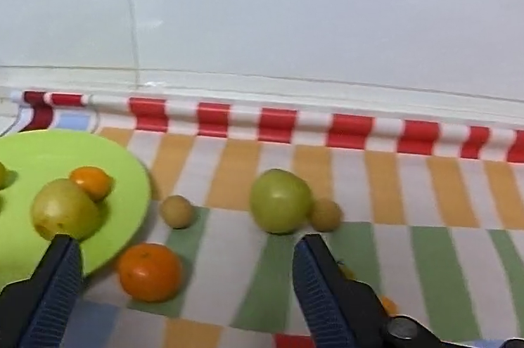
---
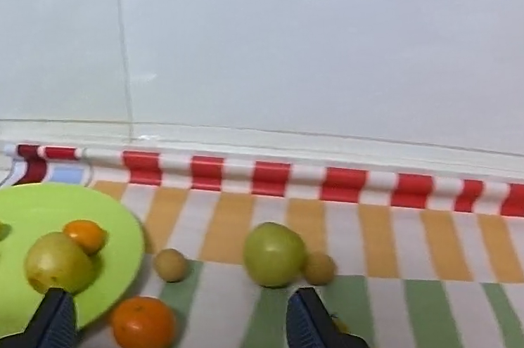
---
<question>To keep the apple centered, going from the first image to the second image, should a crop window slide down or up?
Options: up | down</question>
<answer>down</answer>
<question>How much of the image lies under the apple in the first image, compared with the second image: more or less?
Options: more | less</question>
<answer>more</answer>
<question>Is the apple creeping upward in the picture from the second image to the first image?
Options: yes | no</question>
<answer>yes</answer>
